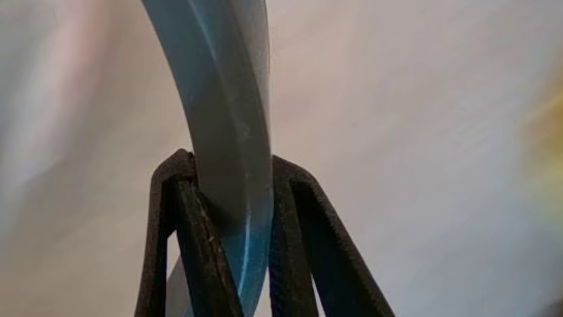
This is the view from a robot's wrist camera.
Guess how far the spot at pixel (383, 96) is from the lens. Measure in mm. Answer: 608 mm or so.
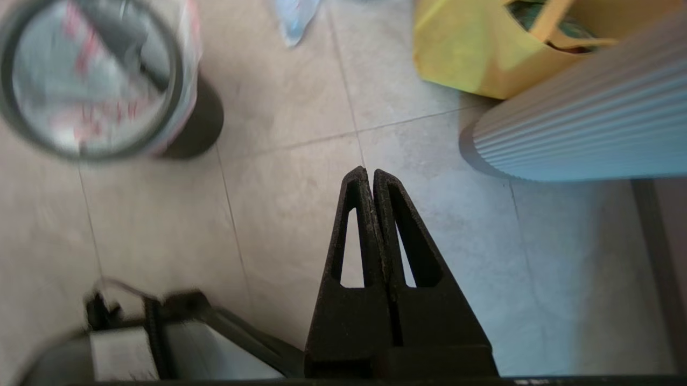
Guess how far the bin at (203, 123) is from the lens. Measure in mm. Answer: 652 mm or so.
